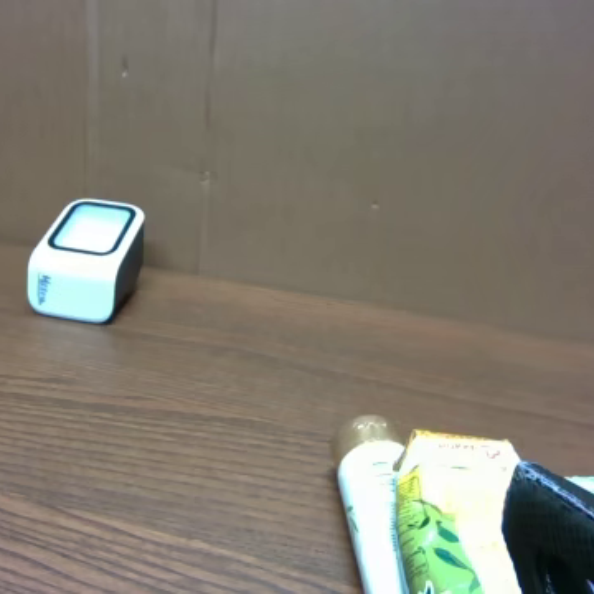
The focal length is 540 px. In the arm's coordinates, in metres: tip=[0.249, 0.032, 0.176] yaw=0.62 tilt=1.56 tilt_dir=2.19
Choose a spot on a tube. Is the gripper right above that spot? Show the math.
Tube: pixel (367, 446)
Where the gripper would land: below the image
Gap right in the image ≈ 0.090 m
Gap up in the image ≈ 0.186 m
Image right, in the arm's axes = (cos(yaw), sin(yaw)) = (cos(0.62), sin(0.62)) = (0.814, 0.581)
Image up, in the arm's axes = (-sin(yaw), cos(yaw)) = (-0.581, 0.814)
Move = gap right * image right + gap up * image up = 0.090 * (0.814, 0.581) + 0.186 * (-0.581, 0.814) = (-0.035, 0.204) m
New position = tip + move = (0.249, 0.032) + (-0.035, 0.204) = (0.214, 0.236) m
Length of the move = sqrt((-0.035)^2 + 0.204^2) = 0.207 m
Lined up (within 0.02 m)? 0.207 >= 0.02, so no
